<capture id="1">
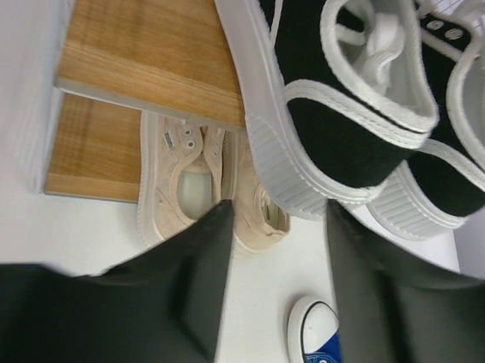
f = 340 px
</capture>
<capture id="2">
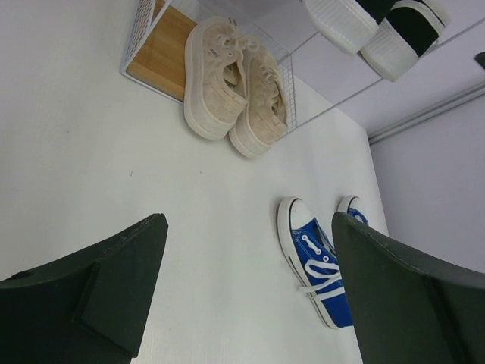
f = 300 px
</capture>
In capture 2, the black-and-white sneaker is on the right.
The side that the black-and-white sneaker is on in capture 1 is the right.
